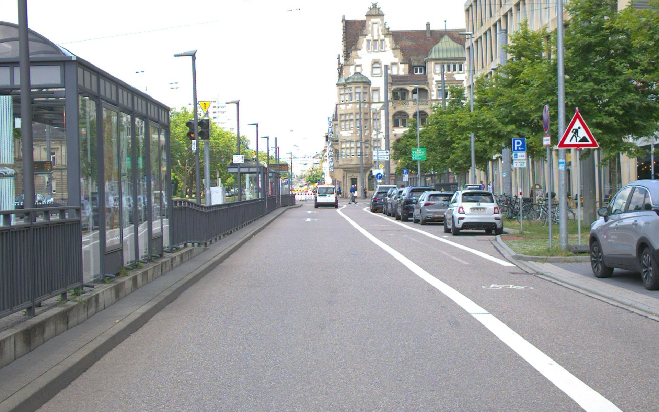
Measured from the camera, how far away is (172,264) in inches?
726

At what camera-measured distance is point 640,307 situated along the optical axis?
1545 cm

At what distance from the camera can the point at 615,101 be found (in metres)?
36.0

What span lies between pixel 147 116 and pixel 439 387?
10.3 m

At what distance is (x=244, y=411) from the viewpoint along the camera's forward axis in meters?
8.05

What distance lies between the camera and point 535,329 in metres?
12.9

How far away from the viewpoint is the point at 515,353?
11.1 m

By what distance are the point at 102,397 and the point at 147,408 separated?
1.87 ft

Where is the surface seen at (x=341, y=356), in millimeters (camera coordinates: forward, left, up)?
(10724, -131, -1401)

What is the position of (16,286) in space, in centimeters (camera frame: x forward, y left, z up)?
(973, 257, -70)

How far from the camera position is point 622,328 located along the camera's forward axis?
13.2 meters

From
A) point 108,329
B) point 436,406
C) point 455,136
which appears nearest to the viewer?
point 436,406

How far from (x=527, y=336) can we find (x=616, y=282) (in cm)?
704

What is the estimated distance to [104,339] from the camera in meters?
10.9

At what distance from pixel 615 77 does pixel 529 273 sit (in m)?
14.5

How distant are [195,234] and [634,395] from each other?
1501 centimetres

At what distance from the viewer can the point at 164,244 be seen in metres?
18.5

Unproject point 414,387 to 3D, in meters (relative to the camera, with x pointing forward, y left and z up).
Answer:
(9.12, -0.67, -1.43)

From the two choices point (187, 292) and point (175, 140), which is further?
point (175, 140)

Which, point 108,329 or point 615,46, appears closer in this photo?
point 108,329

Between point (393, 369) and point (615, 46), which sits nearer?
point (393, 369)

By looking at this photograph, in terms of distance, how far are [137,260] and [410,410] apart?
837 cm

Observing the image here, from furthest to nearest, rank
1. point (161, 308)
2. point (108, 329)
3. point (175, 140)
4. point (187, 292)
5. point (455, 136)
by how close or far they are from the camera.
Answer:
point (455, 136), point (175, 140), point (187, 292), point (161, 308), point (108, 329)
